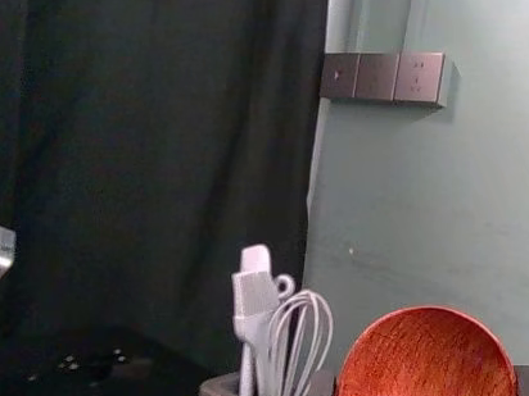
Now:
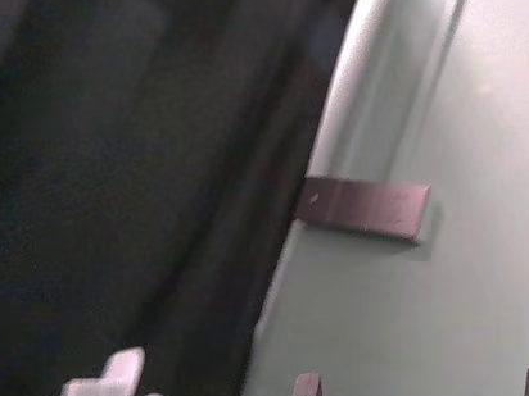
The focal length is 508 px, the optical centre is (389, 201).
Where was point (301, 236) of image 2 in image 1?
[330, 112]
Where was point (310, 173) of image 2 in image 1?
[328, 50]
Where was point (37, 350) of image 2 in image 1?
[136, 245]
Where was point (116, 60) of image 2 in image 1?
out of view
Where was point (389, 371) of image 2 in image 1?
[428, 220]
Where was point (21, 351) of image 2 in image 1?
[124, 248]
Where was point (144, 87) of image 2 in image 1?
out of view
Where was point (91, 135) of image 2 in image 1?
[126, 52]
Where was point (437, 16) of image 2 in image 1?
out of view
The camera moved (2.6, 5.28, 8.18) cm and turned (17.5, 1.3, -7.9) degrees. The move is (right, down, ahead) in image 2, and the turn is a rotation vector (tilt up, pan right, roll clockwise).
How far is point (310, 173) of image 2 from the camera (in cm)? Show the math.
Match in image 1: (328, 50)
Lens distortion: small
With the camera's turn undone = (328, 50) rotated by (-17.5, -1.3, 7.9) degrees = (329, 201)
Disparity in y = 201 − 173 = 28 px
Pixels from centre = 201 − 201 = 0 px
Depth = (focal length × move down − pixels from centre × move ahead) / disparity = (508 × 5.28 − 0 × 8.18) / 28 = (2682.24 − 0) / 28 = 2682.24 / 28 = 95.8 cm
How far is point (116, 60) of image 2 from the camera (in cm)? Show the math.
Match in image 1: out of view, so can't triangulate
Estimated depth ≈ 74.8 cm
